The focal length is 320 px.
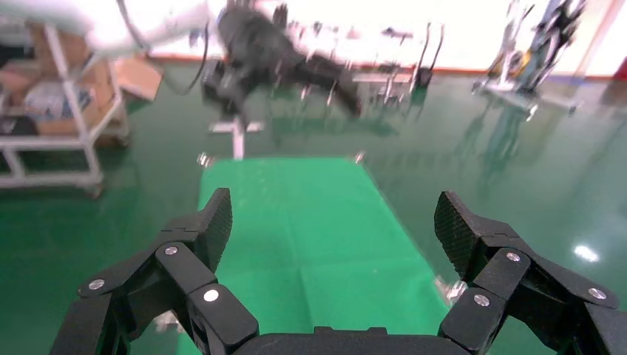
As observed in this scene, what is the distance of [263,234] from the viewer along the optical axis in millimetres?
867

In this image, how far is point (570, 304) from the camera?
8.6 cm

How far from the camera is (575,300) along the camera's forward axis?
0.279 feet

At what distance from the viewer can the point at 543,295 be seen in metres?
0.09

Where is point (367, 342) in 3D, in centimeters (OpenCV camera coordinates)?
(1.1, 3.4, 6.9)

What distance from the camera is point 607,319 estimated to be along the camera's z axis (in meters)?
0.08

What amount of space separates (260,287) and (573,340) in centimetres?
70.3

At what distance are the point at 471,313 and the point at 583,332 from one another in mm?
30

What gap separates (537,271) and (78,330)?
124mm

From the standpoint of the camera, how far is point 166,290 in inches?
3.84

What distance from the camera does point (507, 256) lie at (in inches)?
3.89

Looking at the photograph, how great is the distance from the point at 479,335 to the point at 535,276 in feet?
0.13

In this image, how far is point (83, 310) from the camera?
0.255ft

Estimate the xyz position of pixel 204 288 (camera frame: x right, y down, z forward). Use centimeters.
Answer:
(-2.9, 2.8, 8.4)

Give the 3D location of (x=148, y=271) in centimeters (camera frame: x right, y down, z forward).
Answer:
(-5.1, 2.8, 9.8)

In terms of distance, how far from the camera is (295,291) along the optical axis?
722 mm
